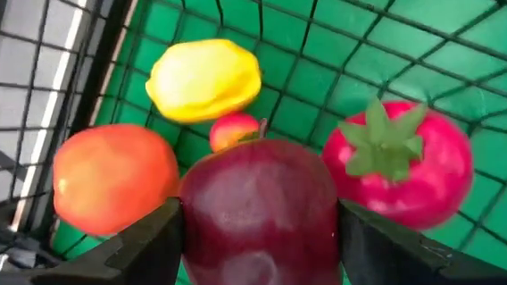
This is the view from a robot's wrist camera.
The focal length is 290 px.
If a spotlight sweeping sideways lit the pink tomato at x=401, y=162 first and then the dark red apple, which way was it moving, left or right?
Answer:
Left.
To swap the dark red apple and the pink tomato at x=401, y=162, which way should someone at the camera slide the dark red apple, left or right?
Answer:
Right.
